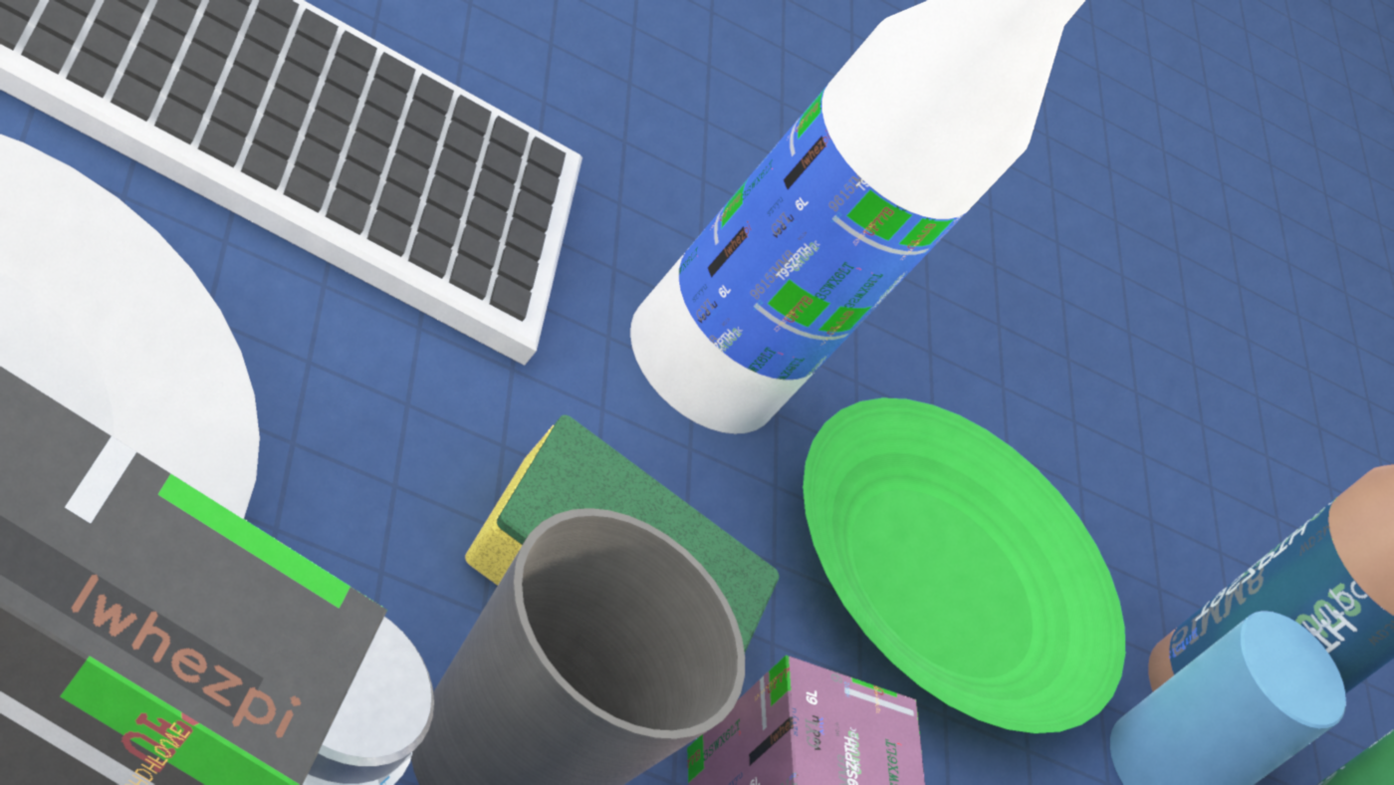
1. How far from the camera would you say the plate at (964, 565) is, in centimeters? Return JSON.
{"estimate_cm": 113}
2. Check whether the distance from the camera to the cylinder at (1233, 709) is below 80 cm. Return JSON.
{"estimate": false}
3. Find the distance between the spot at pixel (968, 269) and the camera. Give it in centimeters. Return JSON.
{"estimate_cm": 128}
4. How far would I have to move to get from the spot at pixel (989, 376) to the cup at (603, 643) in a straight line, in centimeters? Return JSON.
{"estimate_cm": 38}
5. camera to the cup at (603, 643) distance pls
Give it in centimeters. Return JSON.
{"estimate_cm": 92}
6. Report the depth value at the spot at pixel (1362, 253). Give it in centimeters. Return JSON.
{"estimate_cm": 152}
